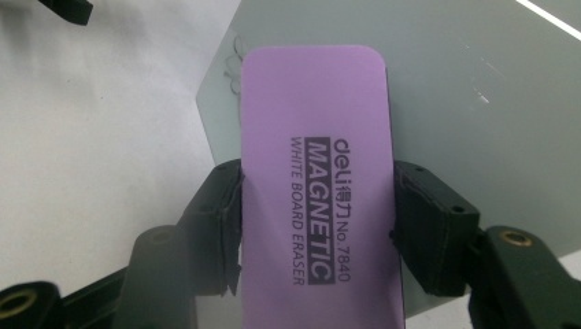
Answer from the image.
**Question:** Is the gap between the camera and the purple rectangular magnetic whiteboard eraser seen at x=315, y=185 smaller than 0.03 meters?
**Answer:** no

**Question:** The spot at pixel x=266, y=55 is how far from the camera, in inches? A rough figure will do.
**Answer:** 3 inches

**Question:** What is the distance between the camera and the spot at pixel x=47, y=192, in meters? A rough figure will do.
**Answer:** 0.19 meters

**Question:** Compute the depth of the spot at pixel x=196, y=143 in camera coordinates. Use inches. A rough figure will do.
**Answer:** 9 inches

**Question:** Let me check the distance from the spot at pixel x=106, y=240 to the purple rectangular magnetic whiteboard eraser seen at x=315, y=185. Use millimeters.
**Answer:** 159 millimeters

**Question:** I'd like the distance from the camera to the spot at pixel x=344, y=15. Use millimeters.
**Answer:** 143 millimeters

